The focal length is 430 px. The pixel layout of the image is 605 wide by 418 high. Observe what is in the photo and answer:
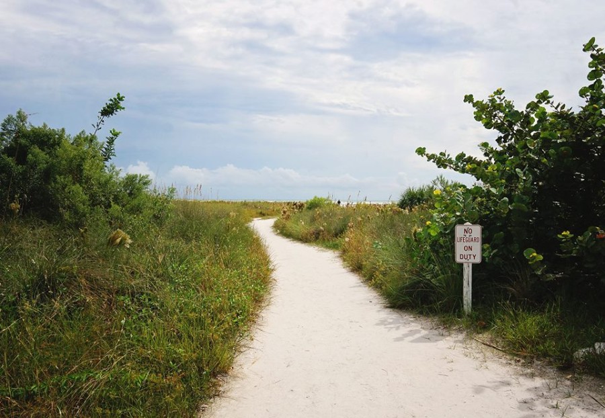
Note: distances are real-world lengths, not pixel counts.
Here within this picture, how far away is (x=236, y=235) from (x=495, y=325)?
5.91 metres

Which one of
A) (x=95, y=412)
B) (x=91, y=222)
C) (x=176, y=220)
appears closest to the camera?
(x=95, y=412)

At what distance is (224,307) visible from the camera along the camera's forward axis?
16.8ft

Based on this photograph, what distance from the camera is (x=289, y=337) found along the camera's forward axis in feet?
17.2

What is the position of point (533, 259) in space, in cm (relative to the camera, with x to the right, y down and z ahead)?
(247, 54, 457)

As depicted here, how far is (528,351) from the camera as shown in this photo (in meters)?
4.49

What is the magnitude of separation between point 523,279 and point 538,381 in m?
1.75

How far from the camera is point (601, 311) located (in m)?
5.02

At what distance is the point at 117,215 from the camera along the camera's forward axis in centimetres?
764

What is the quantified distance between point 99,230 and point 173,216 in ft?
10.2

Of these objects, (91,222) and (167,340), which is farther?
(91,222)

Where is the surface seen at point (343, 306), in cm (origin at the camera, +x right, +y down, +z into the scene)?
(64, 152, 663)

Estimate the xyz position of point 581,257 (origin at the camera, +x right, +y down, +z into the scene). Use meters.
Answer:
(3.44, 0.59, 5.28)

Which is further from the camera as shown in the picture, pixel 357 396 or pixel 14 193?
pixel 14 193

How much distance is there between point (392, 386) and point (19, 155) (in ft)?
26.0

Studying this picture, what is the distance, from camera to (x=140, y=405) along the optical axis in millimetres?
3236

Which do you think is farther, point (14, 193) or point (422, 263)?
point (14, 193)

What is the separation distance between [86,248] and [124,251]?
461 mm

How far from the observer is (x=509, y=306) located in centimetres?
530

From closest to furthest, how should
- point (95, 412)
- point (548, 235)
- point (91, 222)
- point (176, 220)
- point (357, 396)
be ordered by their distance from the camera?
point (95, 412) < point (357, 396) < point (548, 235) < point (91, 222) < point (176, 220)

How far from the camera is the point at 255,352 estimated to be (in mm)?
4746

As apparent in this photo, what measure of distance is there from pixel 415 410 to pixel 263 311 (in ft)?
10.5

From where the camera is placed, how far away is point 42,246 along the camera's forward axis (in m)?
5.51
